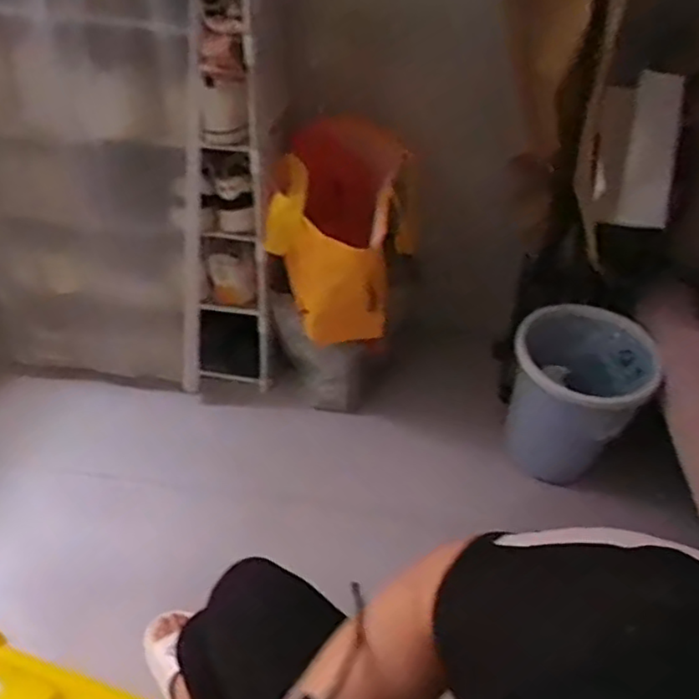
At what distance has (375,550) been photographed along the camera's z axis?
4.416 feet

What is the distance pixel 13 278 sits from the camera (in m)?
1.22

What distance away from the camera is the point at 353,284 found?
1150 mm

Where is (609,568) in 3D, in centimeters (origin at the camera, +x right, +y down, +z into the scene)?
(13.9, 11.8, 36.1)

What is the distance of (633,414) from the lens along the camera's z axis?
3.636ft

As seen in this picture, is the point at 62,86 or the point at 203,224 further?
the point at 203,224

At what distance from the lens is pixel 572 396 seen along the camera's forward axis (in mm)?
1123

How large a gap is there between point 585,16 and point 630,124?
0.19 meters

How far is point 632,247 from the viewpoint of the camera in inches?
43.67

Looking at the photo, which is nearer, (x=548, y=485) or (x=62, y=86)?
(x=62, y=86)

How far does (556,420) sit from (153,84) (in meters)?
0.86

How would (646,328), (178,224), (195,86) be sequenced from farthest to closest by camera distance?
1. (646,328)
2. (178,224)
3. (195,86)

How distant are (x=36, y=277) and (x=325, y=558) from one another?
767mm

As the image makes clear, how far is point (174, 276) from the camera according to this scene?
1.18m

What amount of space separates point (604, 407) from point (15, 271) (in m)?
1.05

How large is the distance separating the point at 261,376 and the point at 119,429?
298 mm

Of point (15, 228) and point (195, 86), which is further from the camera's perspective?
point (15, 228)

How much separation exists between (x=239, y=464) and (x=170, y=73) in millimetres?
743

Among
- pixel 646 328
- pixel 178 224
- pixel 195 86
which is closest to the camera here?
pixel 195 86

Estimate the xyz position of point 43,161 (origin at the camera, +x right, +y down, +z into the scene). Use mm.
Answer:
(-493, -302, 1084)

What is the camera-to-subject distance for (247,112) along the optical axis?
0.99 metres

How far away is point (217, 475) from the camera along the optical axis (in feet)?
4.44

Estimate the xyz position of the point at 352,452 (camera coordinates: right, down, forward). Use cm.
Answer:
(0.6, 21.0, 136.9)
